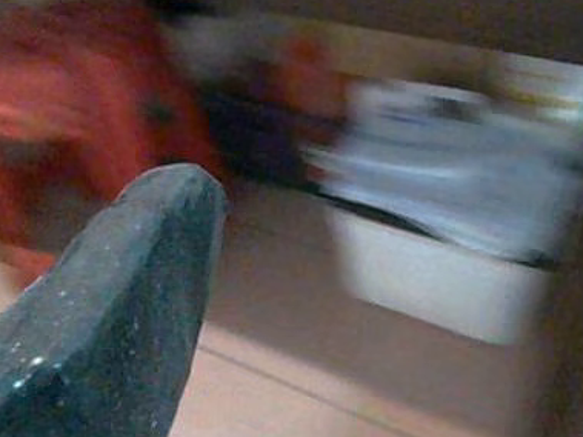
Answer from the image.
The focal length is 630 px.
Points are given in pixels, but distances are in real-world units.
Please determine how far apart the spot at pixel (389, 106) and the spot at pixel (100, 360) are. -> roughly 973 mm
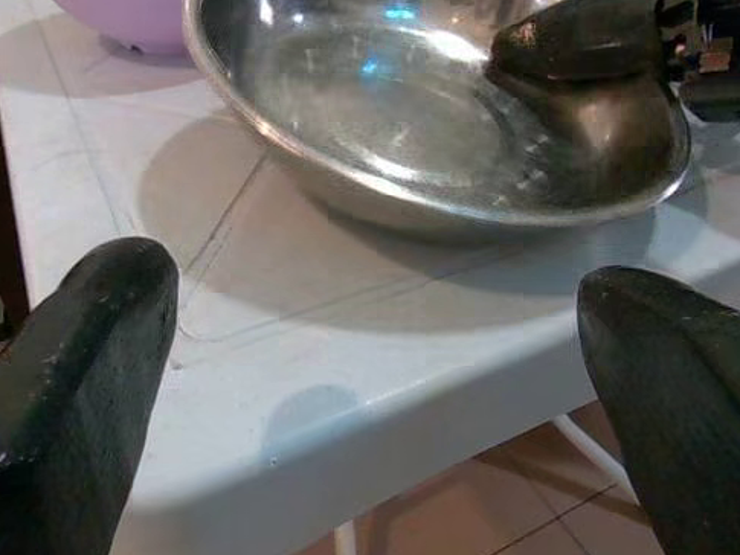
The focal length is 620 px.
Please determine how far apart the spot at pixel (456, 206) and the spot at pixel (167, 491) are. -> roughly 89 mm
